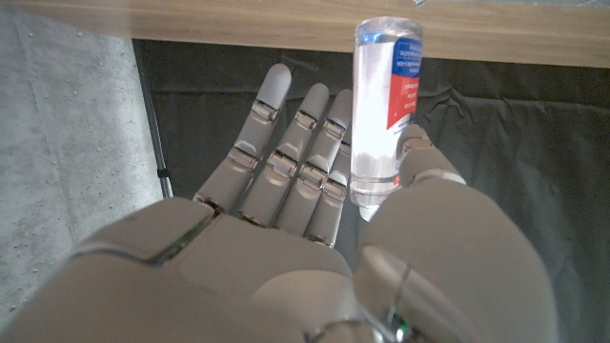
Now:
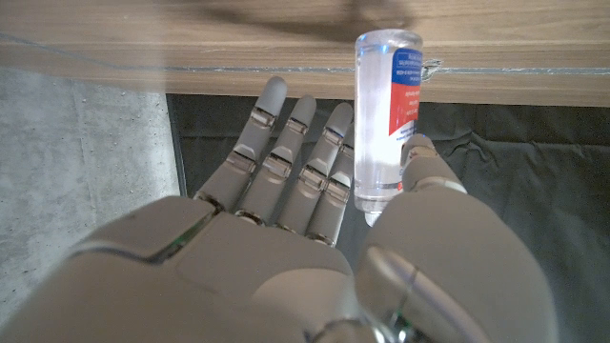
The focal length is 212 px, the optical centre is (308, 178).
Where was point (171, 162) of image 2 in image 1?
[142, 121]
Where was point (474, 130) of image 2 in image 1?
[454, 86]
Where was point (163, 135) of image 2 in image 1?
[132, 90]
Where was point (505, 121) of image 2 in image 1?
[482, 77]
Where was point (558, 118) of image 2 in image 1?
[527, 75]
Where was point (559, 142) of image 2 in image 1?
[526, 98]
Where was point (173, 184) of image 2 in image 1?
[147, 146]
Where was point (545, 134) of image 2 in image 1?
[515, 91]
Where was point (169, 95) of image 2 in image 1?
[136, 41]
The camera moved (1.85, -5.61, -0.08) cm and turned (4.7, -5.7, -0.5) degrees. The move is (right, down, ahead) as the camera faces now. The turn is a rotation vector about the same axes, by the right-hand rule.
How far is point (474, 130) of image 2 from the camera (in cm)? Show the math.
Same point in image 1: (454, 86)
Lens distortion: small, but non-square pixels can throw off triangulation
Depth by eye ≈ 47.9 cm
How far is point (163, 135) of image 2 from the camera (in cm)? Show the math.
Same point in image 1: (132, 90)
Lens distortion: small, but non-square pixels can throw off triangulation
Depth by eye ≈ 64.8 cm
